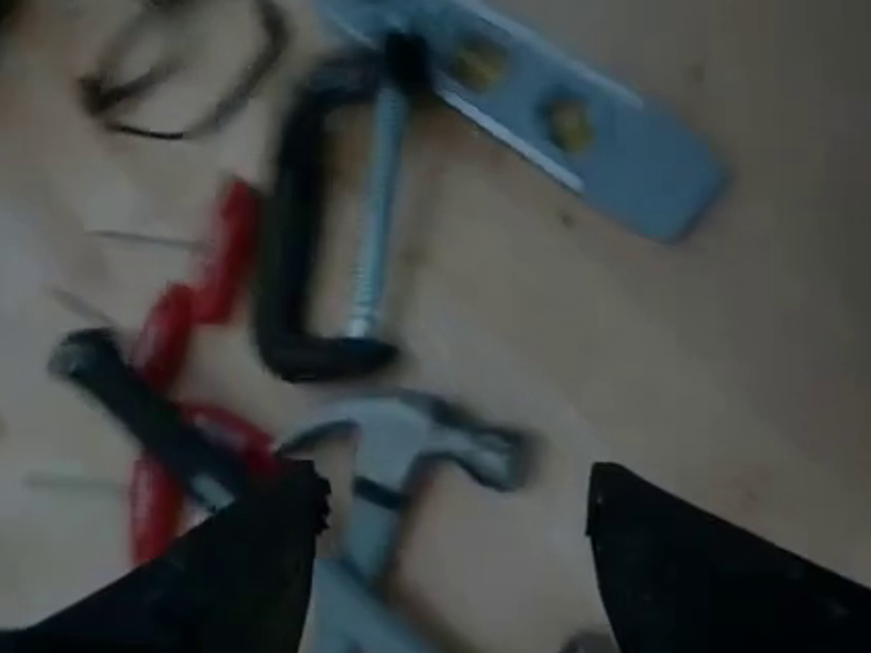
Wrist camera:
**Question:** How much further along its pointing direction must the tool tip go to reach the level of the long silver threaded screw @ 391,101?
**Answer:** Approximately 20.8 cm

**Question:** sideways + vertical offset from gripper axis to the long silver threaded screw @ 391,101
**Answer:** Left 0.8 cm; up 6.5 cm

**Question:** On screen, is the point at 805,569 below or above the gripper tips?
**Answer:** Below

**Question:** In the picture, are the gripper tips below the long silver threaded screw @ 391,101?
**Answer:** Yes

